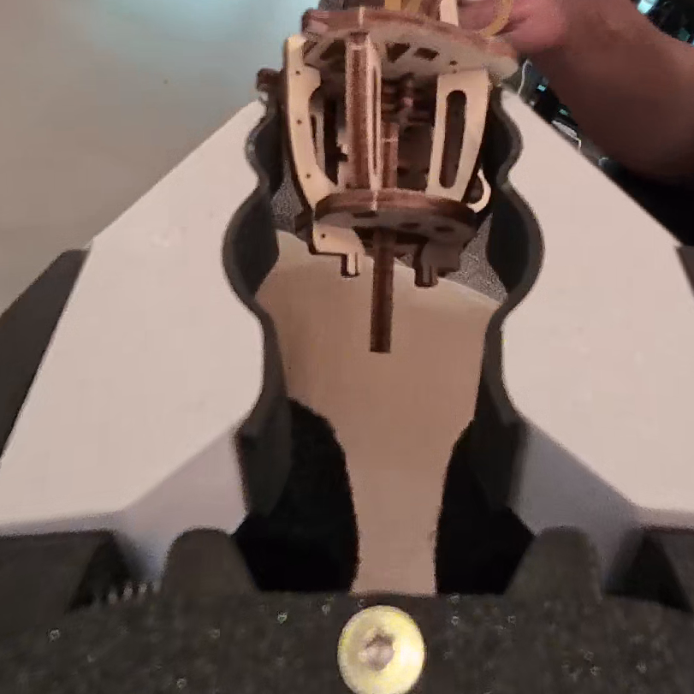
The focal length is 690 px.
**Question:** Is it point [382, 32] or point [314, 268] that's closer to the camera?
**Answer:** point [382, 32]

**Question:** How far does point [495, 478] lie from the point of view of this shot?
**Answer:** 83 millimeters

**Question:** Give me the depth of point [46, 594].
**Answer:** 65 millimeters

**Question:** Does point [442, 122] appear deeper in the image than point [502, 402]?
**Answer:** yes

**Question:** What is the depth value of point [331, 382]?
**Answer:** 289 millimeters

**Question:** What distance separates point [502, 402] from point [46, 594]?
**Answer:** 45 millimeters

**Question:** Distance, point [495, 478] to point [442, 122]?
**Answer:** 65 millimeters

